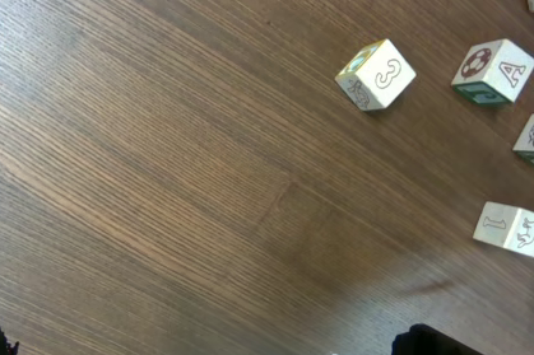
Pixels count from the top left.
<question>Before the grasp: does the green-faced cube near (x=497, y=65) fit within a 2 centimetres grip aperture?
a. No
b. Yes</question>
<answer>a. No</answer>
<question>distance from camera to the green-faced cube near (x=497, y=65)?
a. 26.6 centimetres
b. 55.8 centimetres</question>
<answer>a. 26.6 centimetres</answer>
